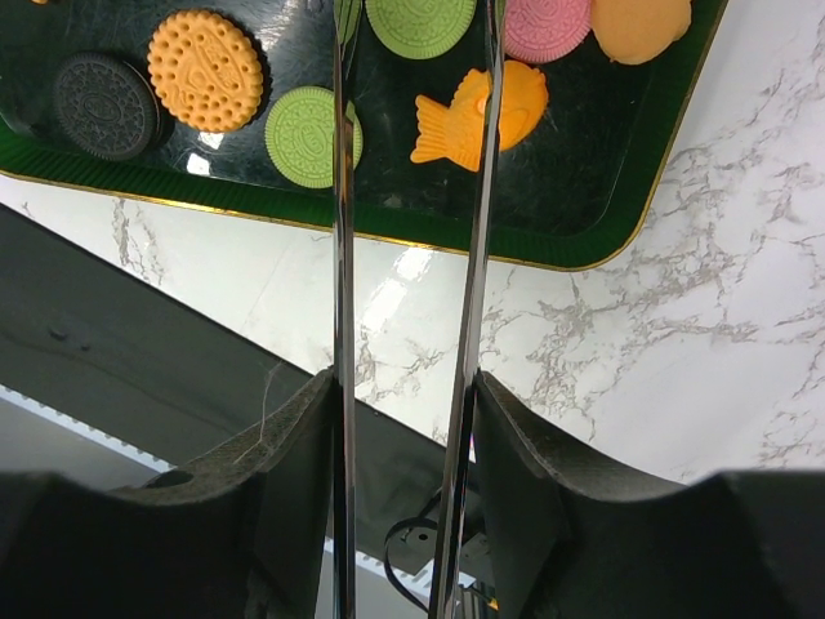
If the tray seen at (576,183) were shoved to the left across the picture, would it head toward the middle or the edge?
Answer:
the middle
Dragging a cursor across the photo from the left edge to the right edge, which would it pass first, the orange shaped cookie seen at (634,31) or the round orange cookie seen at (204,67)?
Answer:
the round orange cookie
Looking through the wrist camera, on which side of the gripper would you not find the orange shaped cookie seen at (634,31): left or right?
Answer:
left
